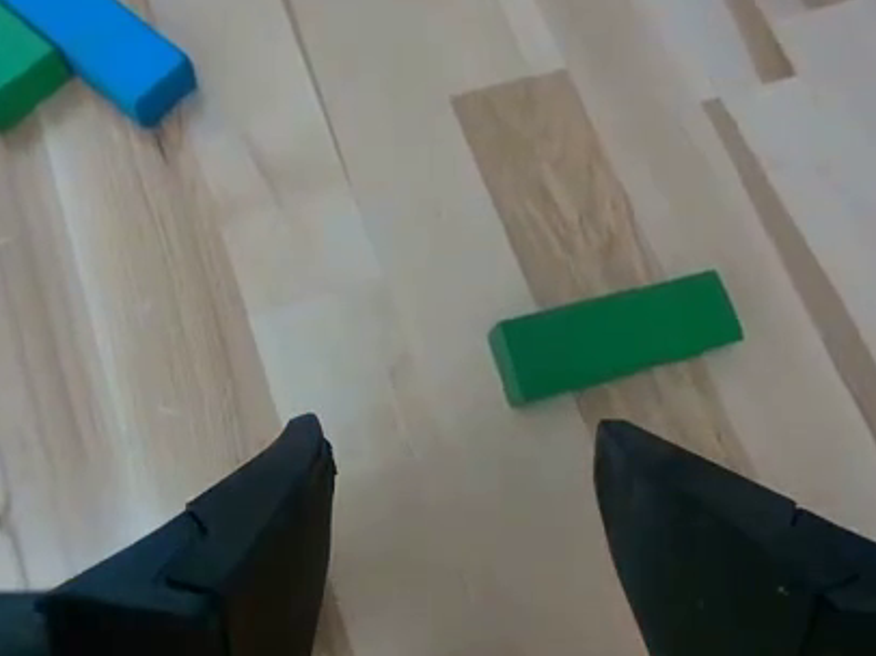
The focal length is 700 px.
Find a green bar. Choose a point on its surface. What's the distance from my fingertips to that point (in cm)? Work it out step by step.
Where the fingertips would meet: at (464, 457), depth ≈ 11.0 cm
Green bar: at (613, 339), depth ≈ 20.9 cm
Forward = object depth - fingertip depth = 20.9 - 11.0 = 9.9 cm
Right of the fingertips ≈ 5.4 cm
Down from the fingertips ≈ -1.8 cm
Distance = √(forward² + right² + down²) = √(9.9² + 5.4² + (-1.8)²) = 11.4 cm
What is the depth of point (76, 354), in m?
0.203
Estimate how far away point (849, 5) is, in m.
0.275
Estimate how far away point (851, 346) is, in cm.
23.2
